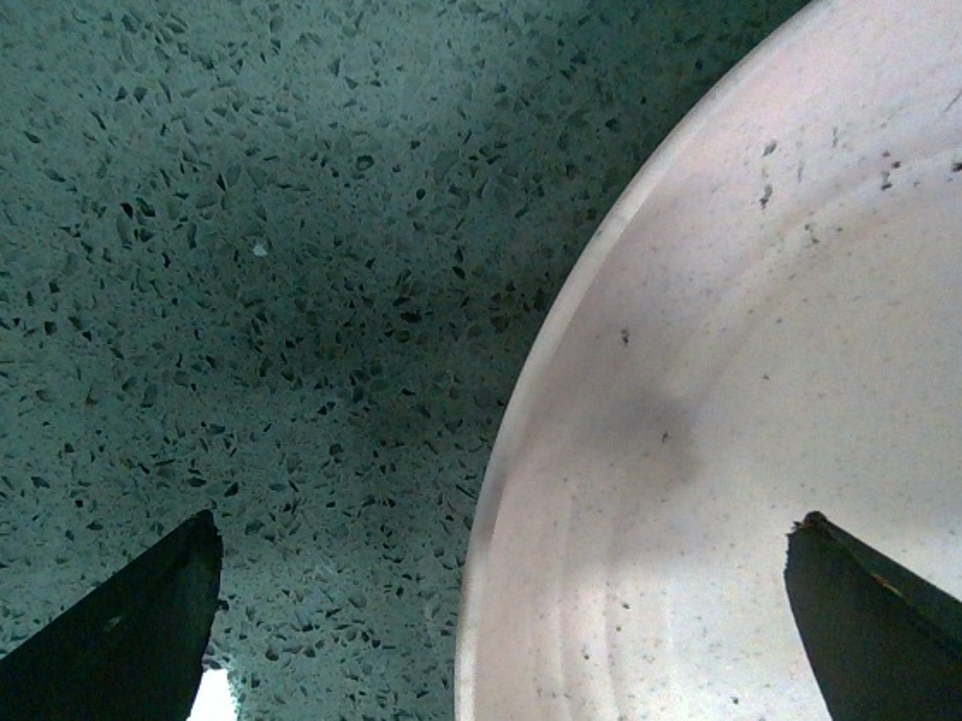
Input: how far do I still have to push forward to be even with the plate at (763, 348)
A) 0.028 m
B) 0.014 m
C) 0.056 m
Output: A)
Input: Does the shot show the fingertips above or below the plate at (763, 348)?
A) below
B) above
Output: A)
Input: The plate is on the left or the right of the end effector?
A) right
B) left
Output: A)
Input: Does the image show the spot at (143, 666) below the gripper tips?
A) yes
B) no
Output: A)
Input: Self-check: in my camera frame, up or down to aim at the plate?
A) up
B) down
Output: A)
